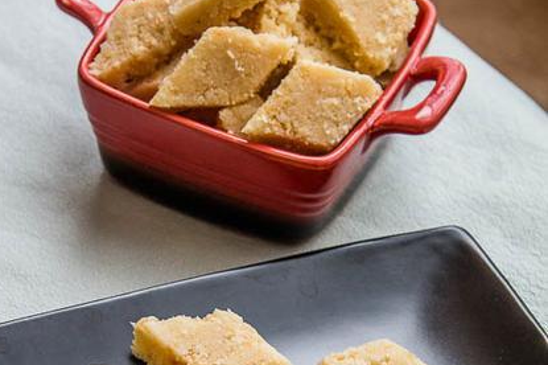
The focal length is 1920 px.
**Question:** What is the depth value of the red ceramic baking dish? Use millimetres.
**Answer:** 629

**Question:** depth of pixel (x=42, y=251)
Use millimetres.
**Answer:** 650

**Question:** How far off is pixel (x=231, y=117) from the red ceramic baking dish seen at (x=222, y=152)? Use millimetres.
**Answer:** 12

**Question:** Give me the depth of pixel (x=231, y=117). Use millimetres.
**Answer:** 626

**Question:** Depth to pixel (x=102, y=287), please. Use millimetres.
**Answer:** 641

